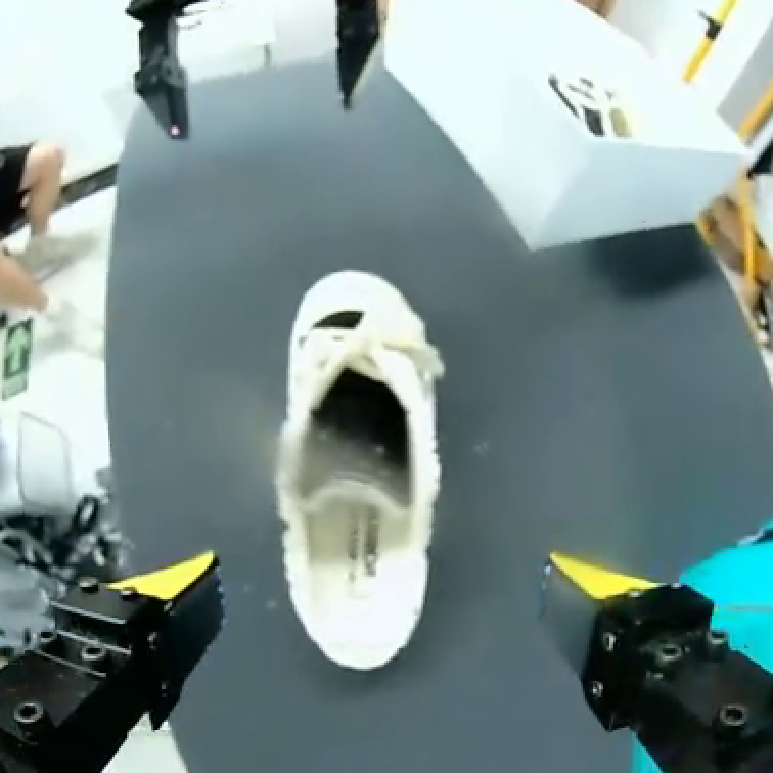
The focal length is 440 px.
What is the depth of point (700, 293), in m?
0.387
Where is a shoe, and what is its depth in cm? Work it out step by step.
Location: (354, 461)
Endpoints: (277, 461), (437, 480)
Span in pixels = √((437 − 277)² + (480 − 461)²) = 161 px
Real span ≈ 8.3 cm
Depth = focal length × real span ÷ span in pixels = 440 × 8.3 ÷ 161 = 22.7 cm
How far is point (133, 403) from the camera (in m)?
0.305
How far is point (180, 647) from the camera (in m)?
0.079
